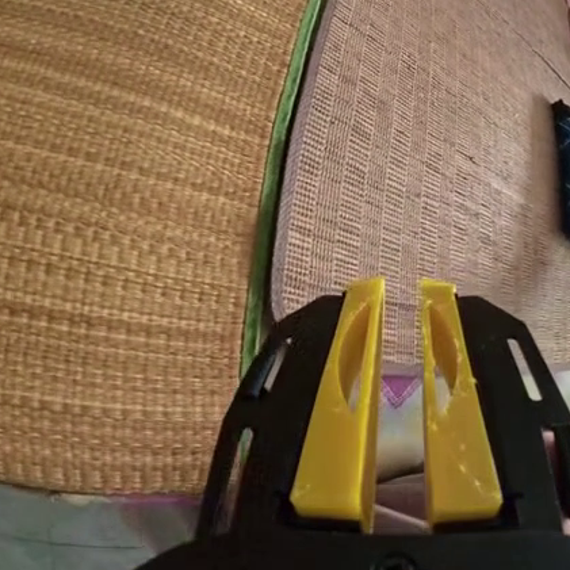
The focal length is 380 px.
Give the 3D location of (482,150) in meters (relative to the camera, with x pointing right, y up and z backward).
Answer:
(0.353, 0.254, -0.616)

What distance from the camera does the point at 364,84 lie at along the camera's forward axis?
1.636ft

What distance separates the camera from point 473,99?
24.33 inches

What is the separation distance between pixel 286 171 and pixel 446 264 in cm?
28.7

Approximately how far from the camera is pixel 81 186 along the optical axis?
0.341 m

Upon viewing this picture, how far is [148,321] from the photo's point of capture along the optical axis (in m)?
0.359

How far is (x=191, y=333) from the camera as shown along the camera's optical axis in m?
0.376

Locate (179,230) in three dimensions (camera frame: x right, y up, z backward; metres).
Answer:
(-0.106, 0.052, -0.380)

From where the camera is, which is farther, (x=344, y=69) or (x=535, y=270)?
(x=535, y=270)

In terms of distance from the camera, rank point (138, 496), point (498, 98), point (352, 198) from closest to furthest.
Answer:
1. point (138, 496)
2. point (352, 198)
3. point (498, 98)

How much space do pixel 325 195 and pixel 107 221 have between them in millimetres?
246

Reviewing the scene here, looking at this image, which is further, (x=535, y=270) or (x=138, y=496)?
(x=535, y=270)

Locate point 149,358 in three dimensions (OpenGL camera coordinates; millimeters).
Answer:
(-129, -66, -356)

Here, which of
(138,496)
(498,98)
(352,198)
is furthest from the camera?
(498,98)

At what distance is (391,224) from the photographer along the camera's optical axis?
502 mm

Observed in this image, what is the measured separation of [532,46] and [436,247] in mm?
807

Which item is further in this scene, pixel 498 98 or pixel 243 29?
pixel 498 98

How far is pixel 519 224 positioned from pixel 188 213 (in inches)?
24.33

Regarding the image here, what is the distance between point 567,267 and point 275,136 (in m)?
0.758

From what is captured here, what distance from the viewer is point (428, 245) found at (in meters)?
0.534

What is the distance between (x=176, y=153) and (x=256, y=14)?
21.9cm

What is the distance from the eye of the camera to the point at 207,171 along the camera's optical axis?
15.65 inches

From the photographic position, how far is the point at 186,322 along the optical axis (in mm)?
375
